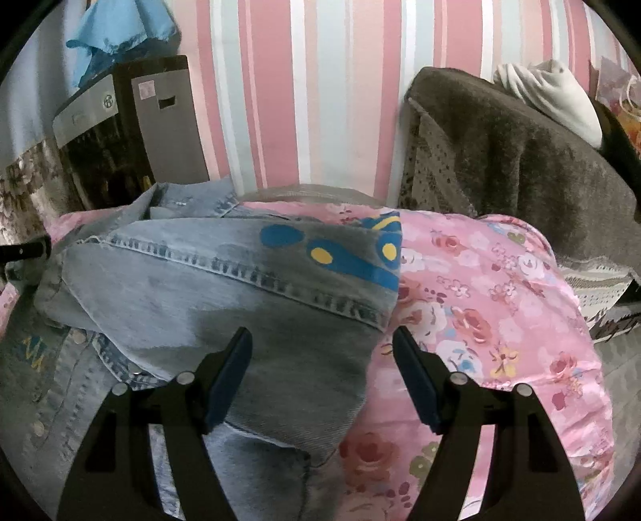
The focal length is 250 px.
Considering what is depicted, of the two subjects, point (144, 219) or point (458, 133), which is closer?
point (144, 219)

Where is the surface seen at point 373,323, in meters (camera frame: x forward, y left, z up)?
(0.133, -0.029, -0.033)

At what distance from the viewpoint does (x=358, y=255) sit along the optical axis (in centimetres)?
14.3

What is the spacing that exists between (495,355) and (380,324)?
0.312 feet

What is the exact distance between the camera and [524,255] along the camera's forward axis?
0.20 meters

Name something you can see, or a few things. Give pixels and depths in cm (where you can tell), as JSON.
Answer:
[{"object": "brown blanket-covered seat", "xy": [521, 160], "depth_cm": 20.5}, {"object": "collar", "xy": [188, 200]}, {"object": "white cloth", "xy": [553, 96]}]

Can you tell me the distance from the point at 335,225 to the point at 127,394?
0.14 m

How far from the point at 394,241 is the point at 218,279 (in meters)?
0.11

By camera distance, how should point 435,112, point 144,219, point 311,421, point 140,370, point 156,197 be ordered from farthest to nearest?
point 435,112 > point 156,197 > point 144,219 > point 140,370 > point 311,421

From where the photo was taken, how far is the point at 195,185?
1.036ft

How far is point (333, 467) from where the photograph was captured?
0.10 m

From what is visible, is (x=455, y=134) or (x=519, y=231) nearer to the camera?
(x=519, y=231)

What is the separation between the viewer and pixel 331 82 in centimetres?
53.1

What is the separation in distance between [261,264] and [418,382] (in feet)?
0.35

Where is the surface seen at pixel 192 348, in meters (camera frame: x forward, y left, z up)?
(0.122, 0.074, -0.049)

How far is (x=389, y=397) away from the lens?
0.413ft

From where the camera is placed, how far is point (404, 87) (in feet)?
1.67

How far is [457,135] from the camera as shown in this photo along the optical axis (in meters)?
0.30
